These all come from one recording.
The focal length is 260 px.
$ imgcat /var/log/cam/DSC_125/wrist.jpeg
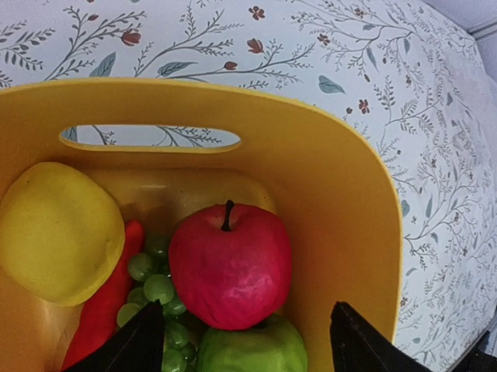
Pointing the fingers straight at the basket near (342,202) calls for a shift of five centimetres to the right and two centimetres up.
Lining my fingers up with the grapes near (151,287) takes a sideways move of five centimetres to the left.
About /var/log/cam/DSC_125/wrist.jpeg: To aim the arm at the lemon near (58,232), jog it eight centimetres to the left and three centimetres up.
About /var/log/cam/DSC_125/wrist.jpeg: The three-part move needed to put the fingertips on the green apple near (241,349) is zero centimetres to the left, five centimetres down and one centimetre forward.
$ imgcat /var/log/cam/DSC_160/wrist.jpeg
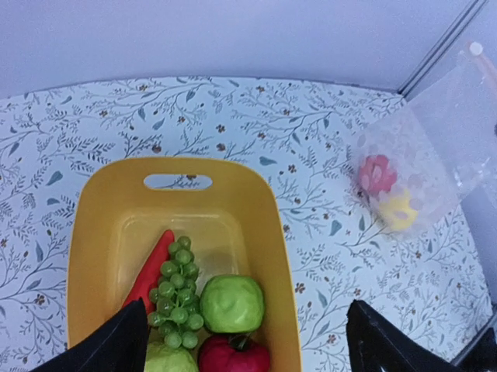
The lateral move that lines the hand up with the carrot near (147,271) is twelve centimetres to the left.
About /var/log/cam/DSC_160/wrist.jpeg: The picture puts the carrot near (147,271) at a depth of twenty-nine centimetres.
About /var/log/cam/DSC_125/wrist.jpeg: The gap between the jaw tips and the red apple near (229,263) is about three centimetres.
